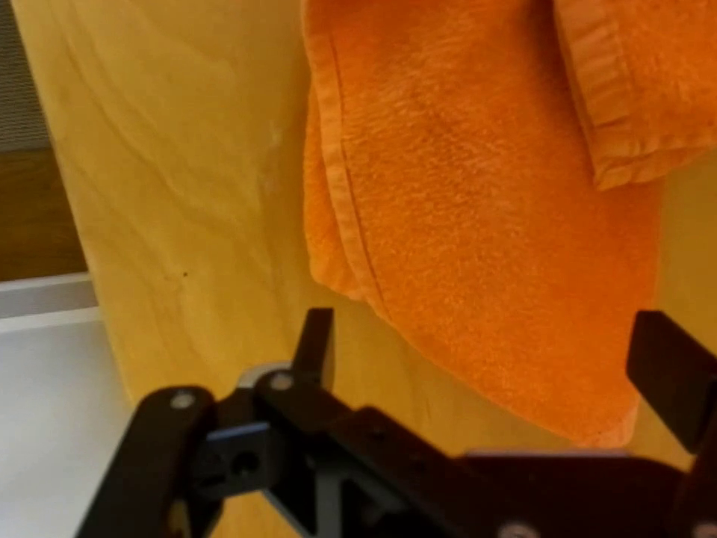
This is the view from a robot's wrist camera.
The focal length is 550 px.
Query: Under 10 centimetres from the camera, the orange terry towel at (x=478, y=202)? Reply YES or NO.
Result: NO
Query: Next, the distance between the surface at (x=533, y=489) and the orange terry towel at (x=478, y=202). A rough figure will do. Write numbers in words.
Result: eleven centimetres
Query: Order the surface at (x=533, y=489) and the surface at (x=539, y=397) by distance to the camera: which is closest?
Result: the surface at (x=533, y=489)
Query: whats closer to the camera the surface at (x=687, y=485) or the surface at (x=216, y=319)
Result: the surface at (x=687, y=485)
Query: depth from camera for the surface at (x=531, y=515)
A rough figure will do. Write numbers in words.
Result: seven centimetres
